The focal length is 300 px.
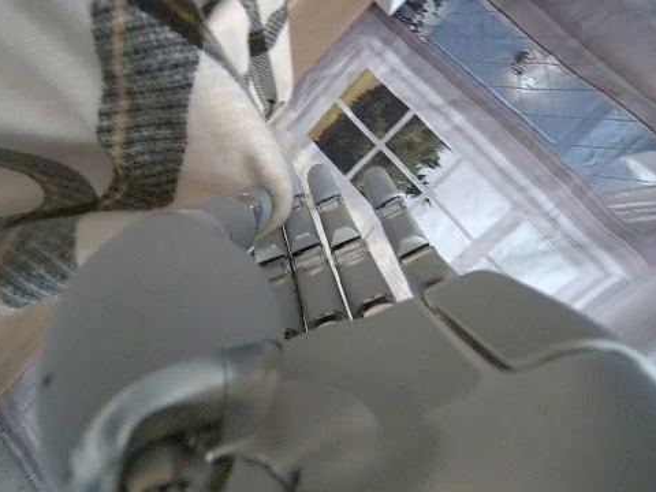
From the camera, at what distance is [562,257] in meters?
0.565

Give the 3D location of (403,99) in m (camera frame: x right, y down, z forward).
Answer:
(0.140, -0.258, 0.610)

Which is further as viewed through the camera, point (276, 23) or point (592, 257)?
point (592, 257)

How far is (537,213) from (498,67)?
25.2cm

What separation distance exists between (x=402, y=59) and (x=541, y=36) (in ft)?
0.765

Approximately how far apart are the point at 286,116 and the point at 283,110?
15 millimetres

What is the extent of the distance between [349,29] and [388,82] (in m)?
0.132

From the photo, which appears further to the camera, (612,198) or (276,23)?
(612,198)

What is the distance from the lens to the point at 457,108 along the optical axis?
1.958 feet

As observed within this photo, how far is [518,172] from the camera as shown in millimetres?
576

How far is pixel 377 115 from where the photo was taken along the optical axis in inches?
24.15

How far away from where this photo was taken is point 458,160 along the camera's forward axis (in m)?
0.589

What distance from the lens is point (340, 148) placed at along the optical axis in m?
0.618

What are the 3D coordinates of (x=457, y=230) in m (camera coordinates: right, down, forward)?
(0.228, -0.025, 0.584)

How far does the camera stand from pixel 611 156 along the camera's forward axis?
0.561 meters

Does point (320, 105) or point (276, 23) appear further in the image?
point (320, 105)

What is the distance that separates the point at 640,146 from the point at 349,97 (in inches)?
18.81

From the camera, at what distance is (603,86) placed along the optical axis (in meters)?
0.577

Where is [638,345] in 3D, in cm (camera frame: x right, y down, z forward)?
(49.6, 14.9, 55.5)

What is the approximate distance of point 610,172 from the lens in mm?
560

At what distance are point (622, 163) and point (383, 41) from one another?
0.446m
